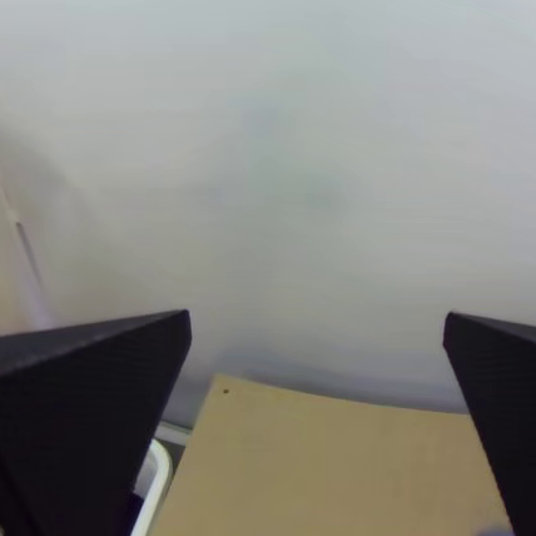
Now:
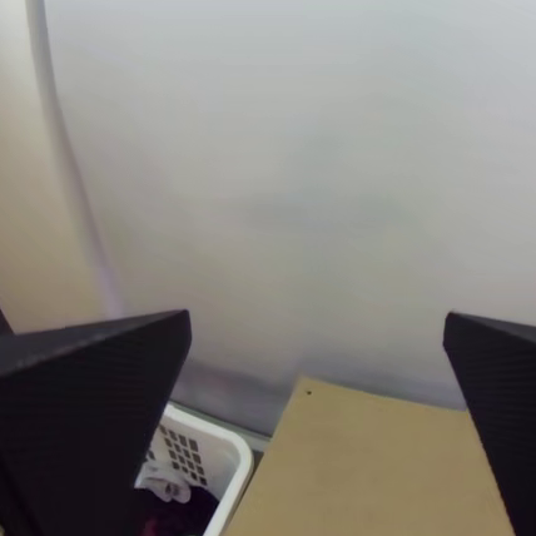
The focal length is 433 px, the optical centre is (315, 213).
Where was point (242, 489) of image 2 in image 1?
[164, 489]
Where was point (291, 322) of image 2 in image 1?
[204, 317]
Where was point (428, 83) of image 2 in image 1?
[331, 54]
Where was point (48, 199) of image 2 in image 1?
out of view
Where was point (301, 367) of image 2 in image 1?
[219, 364]
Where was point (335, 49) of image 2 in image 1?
[227, 21]
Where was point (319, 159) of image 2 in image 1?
[216, 142]
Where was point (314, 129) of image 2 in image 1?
[209, 110]
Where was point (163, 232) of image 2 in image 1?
[68, 226]
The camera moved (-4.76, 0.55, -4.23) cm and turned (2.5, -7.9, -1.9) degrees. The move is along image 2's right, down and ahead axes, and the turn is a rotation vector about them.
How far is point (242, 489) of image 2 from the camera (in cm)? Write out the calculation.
In image 1: (164, 489)
Lens distortion: too large to triangulate
Depth ≈ 49.7 cm
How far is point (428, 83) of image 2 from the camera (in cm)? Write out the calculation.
In image 1: (331, 54)
Lens distortion: too large to triangulate
Depth ≈ 44.3 cm
